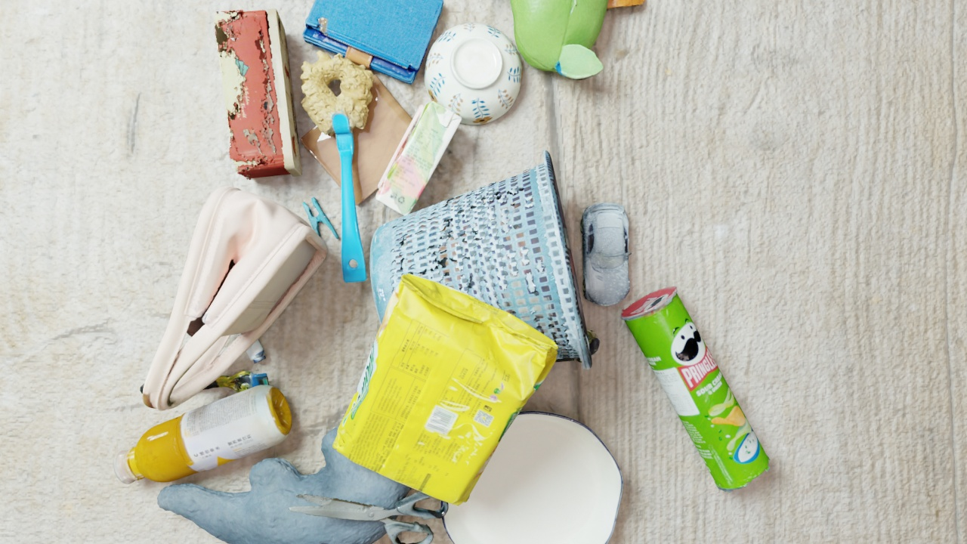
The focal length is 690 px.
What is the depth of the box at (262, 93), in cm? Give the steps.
Edges: (247, 10), (266, 176)
Actual size: about 17.9 cm
Size in pixels = sqrt((266 - 247)^2 + (176 - 10)^2) = 167 px
Depth = focal length * actual size / size in pixels = 690 * 17.9 / 167 = 74.0 cm
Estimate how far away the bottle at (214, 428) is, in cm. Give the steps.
Edges: (115, 472), (289, 407)
Actual size: about 20.2 cm
Size in pixels = sqrt((289 - 115)^2 + (472 - 407)^2) = 186 px
Depth = focal length * actual size / size in pixels = 690 * 20.2 / 186 = 74.9 cm
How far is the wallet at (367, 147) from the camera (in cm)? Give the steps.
Edges: (326, 172), (402, 107)
Actual size: about 11.4 cm
Size in pixels = sqrt((402 - 326)^2 + (172 - 107)^2) = 100 px
Depth = focal length * actual size / size in pixels = 690 * 11.4 / 100 = 78.7 cm
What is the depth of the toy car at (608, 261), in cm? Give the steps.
Edges: (605, 202), (606, 306)
Actual size: about 12.0 cm
Size in pixels = sqrt((606 - 605)^2 + (306 - 202)^2) = 104 px
Depth = focal length * actual size / size in pixels = 690 * 12.0 / 104 = 79.6 cm
